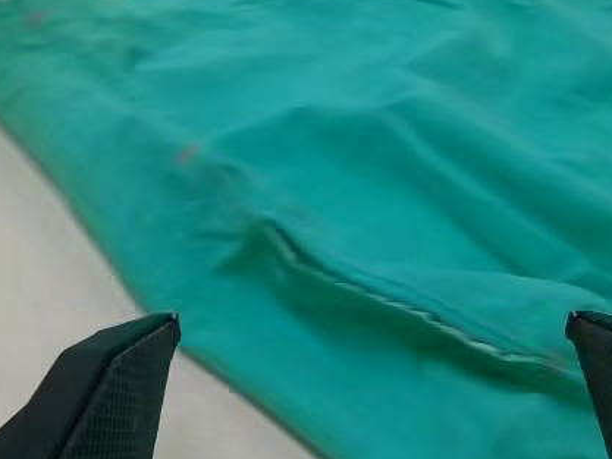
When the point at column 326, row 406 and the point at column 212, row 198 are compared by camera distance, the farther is the point at column 212, row 198.
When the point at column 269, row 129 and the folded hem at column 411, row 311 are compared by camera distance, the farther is the point at column 269, row 129.
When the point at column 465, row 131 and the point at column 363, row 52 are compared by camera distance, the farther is the point at column 363, row 52.
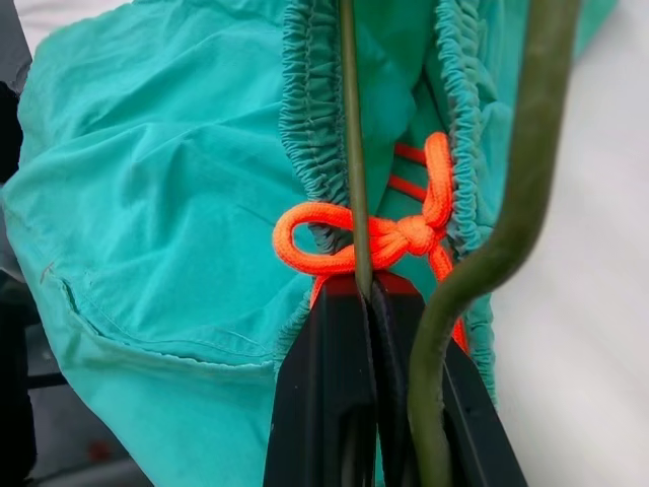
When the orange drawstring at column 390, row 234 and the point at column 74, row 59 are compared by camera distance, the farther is the point at column 74, row 59.
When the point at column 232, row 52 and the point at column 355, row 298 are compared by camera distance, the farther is the point at column 232, row 52.
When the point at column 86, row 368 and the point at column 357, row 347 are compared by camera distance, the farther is the point at column 86, row 368.
